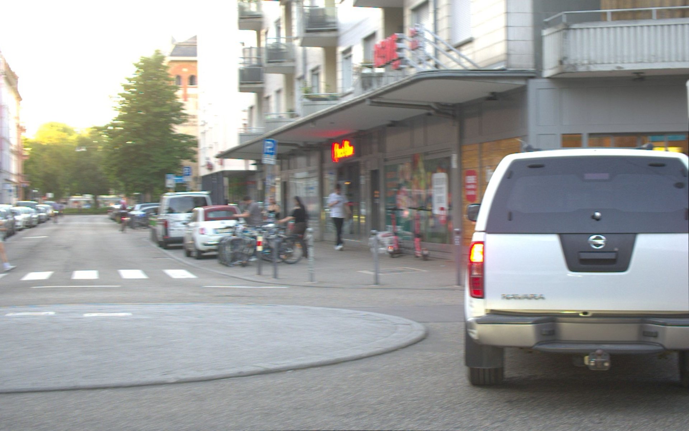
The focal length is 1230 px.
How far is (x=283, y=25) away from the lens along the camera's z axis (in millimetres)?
49338

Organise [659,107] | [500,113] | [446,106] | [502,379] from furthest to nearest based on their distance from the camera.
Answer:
[446,106]
[500,113]
[659,107]
[502,379]

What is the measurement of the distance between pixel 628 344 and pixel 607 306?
28cm

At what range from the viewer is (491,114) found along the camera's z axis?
82.3ft

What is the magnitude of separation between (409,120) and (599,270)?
23562 mm

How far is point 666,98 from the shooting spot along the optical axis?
21819 mm

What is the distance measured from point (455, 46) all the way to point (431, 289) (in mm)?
7581

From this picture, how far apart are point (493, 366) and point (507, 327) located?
0.72 metres

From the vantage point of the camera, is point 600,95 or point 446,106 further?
point 446,106

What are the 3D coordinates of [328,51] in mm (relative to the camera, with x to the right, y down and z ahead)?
(-434, -5158, 40104)

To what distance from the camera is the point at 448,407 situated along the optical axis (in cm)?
842

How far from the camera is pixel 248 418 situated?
26.4ft

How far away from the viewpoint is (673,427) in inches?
305

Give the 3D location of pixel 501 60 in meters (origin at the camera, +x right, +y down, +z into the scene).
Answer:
(2.99, -2.81, 23.08)

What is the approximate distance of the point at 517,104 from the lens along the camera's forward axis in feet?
77.2

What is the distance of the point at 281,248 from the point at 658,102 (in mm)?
10682

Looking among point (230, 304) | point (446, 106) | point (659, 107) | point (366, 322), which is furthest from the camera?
point (446, 106)

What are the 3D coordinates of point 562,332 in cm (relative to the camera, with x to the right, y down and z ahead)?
(143, 79, 800)

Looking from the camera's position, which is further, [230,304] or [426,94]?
[426,94]

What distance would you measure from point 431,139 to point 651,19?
9222mm

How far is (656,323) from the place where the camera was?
7956 mm

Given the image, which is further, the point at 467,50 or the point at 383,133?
the point at 383,133

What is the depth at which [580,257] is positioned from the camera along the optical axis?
7.99 metres
